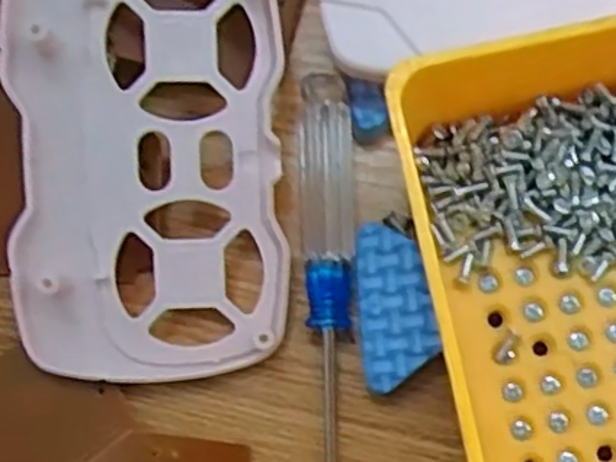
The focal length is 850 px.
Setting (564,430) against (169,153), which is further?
(169,153)

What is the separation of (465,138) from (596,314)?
0.041 metres

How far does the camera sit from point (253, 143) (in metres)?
0.178

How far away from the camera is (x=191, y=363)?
17.6cm

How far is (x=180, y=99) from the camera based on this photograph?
177mm

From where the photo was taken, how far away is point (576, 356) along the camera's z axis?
0.504 feet

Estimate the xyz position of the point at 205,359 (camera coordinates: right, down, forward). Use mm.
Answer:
(-21, 27, 177)

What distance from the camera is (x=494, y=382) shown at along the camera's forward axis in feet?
0.504

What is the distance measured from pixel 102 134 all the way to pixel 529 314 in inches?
3.62

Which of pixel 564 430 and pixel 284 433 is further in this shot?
pixel 284 433

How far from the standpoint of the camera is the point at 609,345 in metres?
0.153

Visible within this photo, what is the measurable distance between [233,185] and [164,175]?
0.014m

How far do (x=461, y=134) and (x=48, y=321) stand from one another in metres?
0.091

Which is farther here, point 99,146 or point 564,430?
point 99,146

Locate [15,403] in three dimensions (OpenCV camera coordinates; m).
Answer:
(-0.061, 0.036, 0.178)

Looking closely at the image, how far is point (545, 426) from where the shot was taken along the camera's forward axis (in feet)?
0.496

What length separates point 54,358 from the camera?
17.4 cm

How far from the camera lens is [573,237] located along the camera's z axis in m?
0.156

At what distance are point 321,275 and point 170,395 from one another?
0.041m

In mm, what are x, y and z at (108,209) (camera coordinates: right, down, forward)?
(-41, -4, 175)
